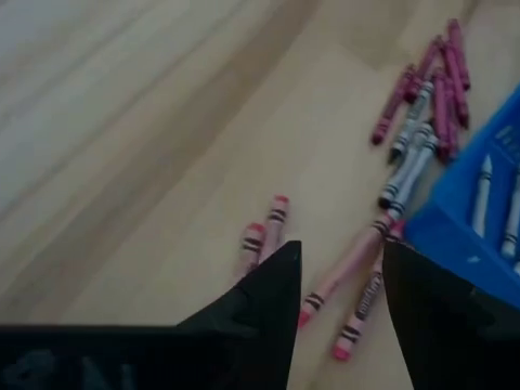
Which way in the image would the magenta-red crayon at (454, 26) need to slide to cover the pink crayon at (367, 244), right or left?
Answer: left
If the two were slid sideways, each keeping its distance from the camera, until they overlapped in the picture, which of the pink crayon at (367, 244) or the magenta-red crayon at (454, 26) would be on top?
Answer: the pink crayon
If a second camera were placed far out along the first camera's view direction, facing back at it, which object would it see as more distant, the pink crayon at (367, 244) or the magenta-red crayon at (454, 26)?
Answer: the pink crayon
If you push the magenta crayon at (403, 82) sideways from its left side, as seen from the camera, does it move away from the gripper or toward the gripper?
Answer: away from the gripper
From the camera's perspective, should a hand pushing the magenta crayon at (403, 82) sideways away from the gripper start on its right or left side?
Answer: left
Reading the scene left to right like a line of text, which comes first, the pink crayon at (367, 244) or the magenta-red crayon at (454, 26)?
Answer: the pink crayon
